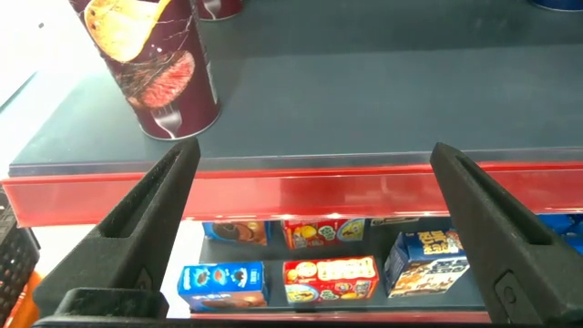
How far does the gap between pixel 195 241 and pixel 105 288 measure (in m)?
0.583

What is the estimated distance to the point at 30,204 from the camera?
0.224m

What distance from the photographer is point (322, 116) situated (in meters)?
0.237

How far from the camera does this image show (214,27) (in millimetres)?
339

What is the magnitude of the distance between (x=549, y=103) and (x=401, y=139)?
0.131 m

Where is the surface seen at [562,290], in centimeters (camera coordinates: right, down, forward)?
(6.0, 2.7, 6.6)

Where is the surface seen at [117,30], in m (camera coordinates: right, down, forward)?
(-0.100, -0.079, 0.169)

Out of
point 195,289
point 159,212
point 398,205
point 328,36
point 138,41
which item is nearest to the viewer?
point 159,212

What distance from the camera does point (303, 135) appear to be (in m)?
0.224

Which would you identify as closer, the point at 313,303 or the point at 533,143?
the point at 533,143

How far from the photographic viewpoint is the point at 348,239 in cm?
59.2

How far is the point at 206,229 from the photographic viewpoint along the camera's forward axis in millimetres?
604

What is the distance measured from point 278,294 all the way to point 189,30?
47.5cm

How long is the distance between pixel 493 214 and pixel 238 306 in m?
0.505

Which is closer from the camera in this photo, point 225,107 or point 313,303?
point 225,107

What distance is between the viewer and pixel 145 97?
0.202 meters

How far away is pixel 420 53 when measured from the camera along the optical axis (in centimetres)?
28.8

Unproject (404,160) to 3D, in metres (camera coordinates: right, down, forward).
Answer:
(0.079, -0.005, 0.206)

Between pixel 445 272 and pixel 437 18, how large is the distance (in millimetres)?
362

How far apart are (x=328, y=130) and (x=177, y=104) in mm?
111

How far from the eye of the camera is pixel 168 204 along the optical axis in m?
0.097

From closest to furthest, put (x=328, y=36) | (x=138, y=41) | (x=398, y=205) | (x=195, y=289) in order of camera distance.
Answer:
(x=138, y=41) < (x=398, y=205) < (x=328, y=36) < (x=195, y=289)
